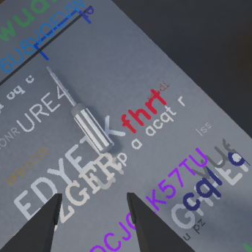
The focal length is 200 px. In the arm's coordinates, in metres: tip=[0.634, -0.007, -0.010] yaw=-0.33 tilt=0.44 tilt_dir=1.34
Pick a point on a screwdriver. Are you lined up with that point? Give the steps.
Screwdriver: at (85, 119)
Spot straight below the gripper: (97, 178)
Gap right in the image: about -0.012 m
Gap up in the image: about 0.066 m
Image right, in the arm's axes = (cos(yaw), sin(yaw)) = (cos(-0.33), sin(-0.33)) = (0.946, -0.324)
Image up, in the arm's axes = (-sin(yaw), cos(yaw)) = (0.324, 0.946)
Move = gap right * image right + gap up * image up = -0.012 * (0.946, -0.324) + 0.066 * (0.324, 0.946) = (0.010, 0.066) m
Goal = tip + move = (0.634, -0.007) + (0.010, 0.066) = (0.644, 0.059) m
Distance to move = sqrt(0.010^2 + 0.066^2) = 0.067 m
Lined up (within 0.02 m)? 0.067 >= 0.02, so no
